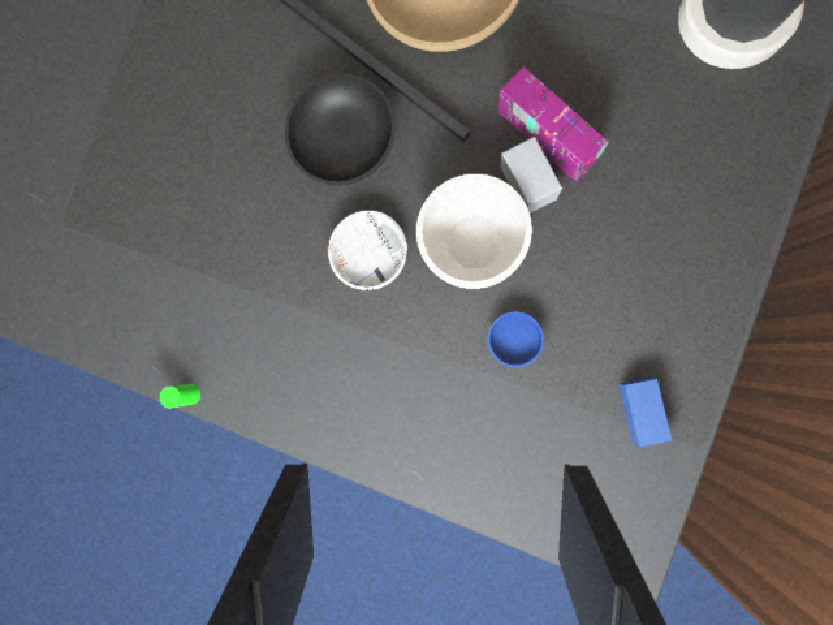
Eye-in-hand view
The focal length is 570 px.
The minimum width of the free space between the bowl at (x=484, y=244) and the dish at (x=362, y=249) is 17 millimetres.
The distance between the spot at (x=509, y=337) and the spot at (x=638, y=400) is 111 millimetres.
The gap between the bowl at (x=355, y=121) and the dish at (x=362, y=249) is 25 millimetres.
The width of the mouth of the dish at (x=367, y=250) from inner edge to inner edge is 64 millimetres.
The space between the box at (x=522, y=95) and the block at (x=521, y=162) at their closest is 6 millimetres.
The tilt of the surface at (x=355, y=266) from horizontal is 0 degrees.
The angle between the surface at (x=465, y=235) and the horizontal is 0 degrees.
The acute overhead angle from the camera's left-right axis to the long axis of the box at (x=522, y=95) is 45 degrees.
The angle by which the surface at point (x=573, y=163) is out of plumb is 1 degree.
